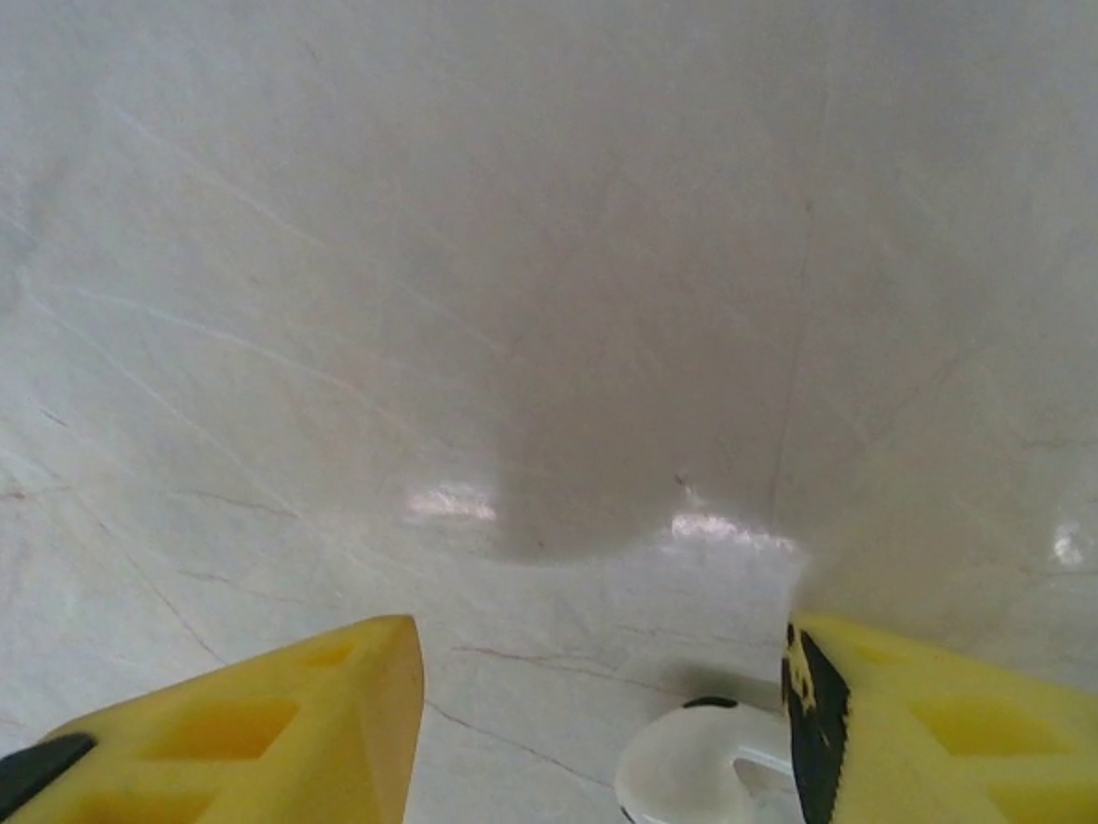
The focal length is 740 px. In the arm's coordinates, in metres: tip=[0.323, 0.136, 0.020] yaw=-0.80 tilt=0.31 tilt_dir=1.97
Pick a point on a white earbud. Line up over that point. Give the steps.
White earbud: at (695, 770)
Going straight down, the gripper lands at: (618, 613)
Offset right in the picture ≈ 0.012 m
Offset up in the picture ≈ -0.020 m
Picture right, in the arm's axes = (cos(yaw), sin(yaw)) = (cos(-0.80), sin(-0.80)) = (0.697, -0.717)
Picture up, in the arm's axes = (-sin(yaw), cos(yaw)) = (0.717, 0.697)
Move = offset right × picture right + offset up × picture up = 0.012 × (0.697, -0.717) + (-0.020) × (0.717, 0.697) = (-0.006, -0.023) m
Goal = tip + move = (0.323, 0.136) + (-0.006, -0.023) = (0.317, 0.113) m
Length of the move = √((-0.006)² + (-0.023)²) = 0.024 m
Lined up to begin with (within 0.02 m)? 0.024 ≥ 0.02, so no
